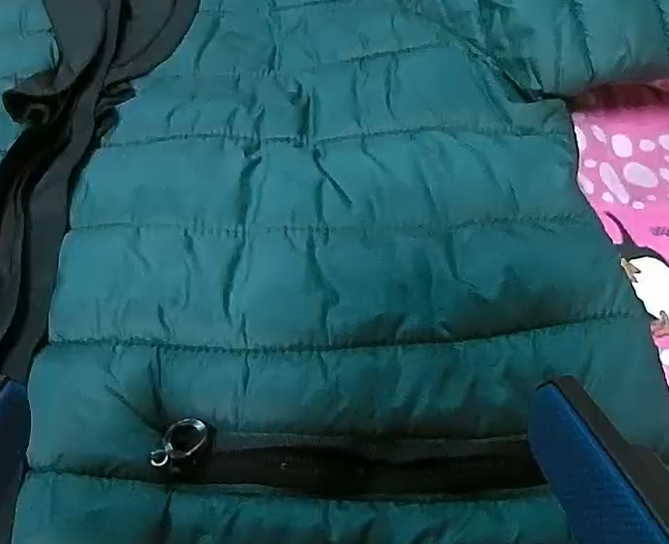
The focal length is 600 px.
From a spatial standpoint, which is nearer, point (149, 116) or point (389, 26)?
point (149, 116)

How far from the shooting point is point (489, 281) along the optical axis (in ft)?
0.625

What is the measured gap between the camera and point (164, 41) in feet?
0.912

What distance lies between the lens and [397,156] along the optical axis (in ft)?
0.744

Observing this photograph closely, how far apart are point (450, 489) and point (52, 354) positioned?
128 mm

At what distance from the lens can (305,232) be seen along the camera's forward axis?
0.670 feet

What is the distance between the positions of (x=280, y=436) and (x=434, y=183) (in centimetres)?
10.9

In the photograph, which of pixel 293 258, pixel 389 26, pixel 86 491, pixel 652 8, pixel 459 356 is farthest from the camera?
pixel 389 26

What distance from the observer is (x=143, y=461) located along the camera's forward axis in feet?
0.520

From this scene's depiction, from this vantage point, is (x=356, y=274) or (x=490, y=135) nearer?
(x=356, y=274)

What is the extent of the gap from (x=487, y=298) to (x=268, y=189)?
0.088 meters

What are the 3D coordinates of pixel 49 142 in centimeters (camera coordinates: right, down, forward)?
(-12.1, -5.4, 22.9)

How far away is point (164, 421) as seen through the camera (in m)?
0.165

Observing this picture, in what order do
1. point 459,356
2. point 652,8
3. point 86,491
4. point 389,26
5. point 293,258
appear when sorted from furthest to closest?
point 389,26
point 652,8
point 293,258
point 459,356
point 86,491

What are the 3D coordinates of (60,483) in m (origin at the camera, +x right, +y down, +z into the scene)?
(-0.077, 0.063, 0.152)

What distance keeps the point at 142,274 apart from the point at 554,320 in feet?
0.444

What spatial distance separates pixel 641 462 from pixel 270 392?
4.30 inches

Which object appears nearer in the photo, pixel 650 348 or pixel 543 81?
pixel 650 348

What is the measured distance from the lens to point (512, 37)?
0.777ft

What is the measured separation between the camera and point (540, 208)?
209 mm

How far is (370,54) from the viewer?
0.264 meters

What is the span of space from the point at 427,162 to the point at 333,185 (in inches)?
1.47

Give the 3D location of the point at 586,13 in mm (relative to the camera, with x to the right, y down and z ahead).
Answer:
(114, -109, 228)
